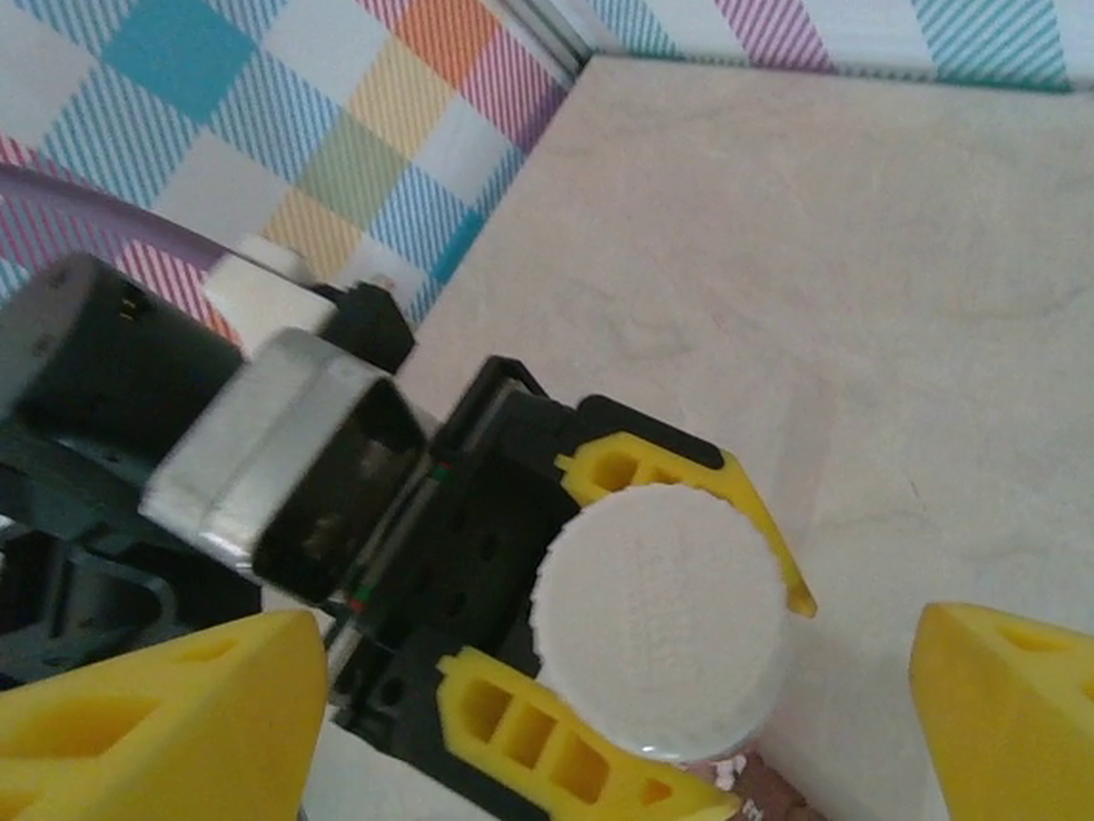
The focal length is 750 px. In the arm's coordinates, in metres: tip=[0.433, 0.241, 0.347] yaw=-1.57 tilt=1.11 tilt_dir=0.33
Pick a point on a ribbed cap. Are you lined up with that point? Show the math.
Ribbed cap: at (665, 621)
Spot straight below the gripper: (712, 678)
Gap right in the image ≈ -0.006 m
Gap up in the image ≈ 0.008 m
Image right, in the arm's axes = (cos(yaw), sin(yaw)) = (cos(-1.57), sin(-1.57)) = (0.001, -1.000)
Image up, in the arm's axes = (-sin(yaw), cos(yaw)) = (1.000, 0.001)
Move = gap right × image right + gap up × image up = -0.006 × (0.001, -1.000) + 0.008 × (1.000, 0.001) = (0.008, 0.006) m
New position = tip + move = (0.433, 0.241) + (0.008, 0.006) = (0.441, 0.247) m
Distance to move = √(0.008² + 0.006²) = 0.010 m
Lined up (within 0.02 m)? 0.010 < 0.02, so yes
